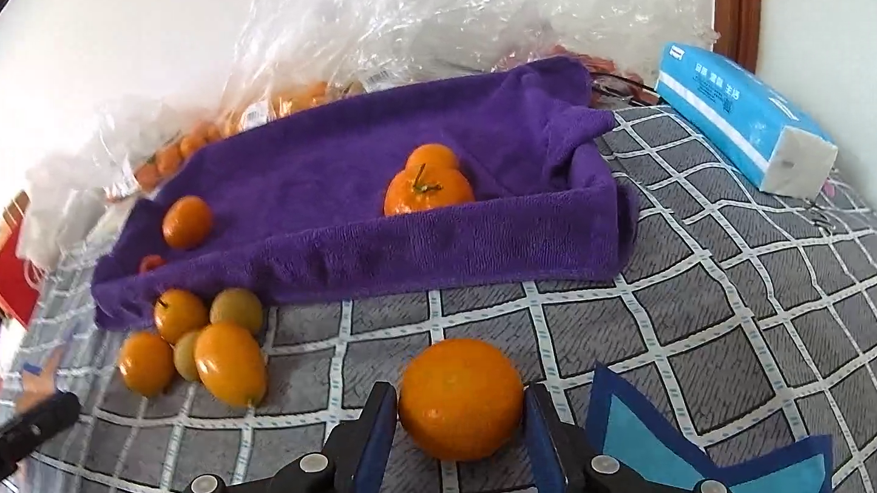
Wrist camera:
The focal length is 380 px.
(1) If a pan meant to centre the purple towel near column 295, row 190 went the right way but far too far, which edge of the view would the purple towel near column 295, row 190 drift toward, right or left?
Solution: right
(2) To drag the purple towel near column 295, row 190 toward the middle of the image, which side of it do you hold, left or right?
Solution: right
